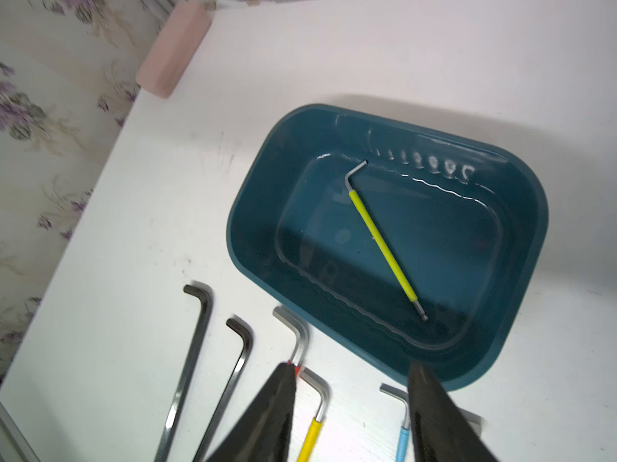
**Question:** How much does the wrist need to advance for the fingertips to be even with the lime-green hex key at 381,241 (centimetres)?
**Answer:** 15.8 cm.

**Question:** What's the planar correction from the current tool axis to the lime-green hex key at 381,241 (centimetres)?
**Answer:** Right 3.3 cm, down 3.4 cm.

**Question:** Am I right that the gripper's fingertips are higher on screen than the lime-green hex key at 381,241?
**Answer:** No.

